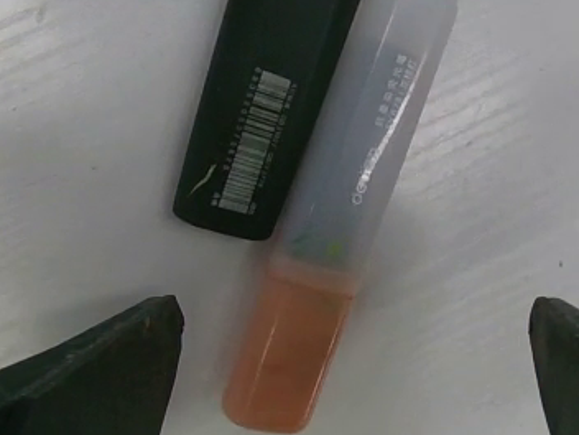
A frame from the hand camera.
The spot at column 295, row 310 is how far from the camera?
a. 88 mm
b. 154 mm
c. 51 mm
d. 29 mm
b
The spot at column 504, row 274 — depth?
a. 1126 mm
b. 182 mm
c. 613 mm
d. 334 mm
b
Depth estimate for the spot at column 540, row 111, please.
a. 319 mm
b. 169 mm
c. 601 mm
b
Depth estimate for the spot at column 551, row 252, please.
a. 279 mm
b. 425 mm
c. 183 mm
c
Compare the depth of the spot at column 400, row 414 and the spot at column 291, row 109; which is closer to the camera?
a. the spot at column 291, row 109
b. the spot at column 400, row 414
a
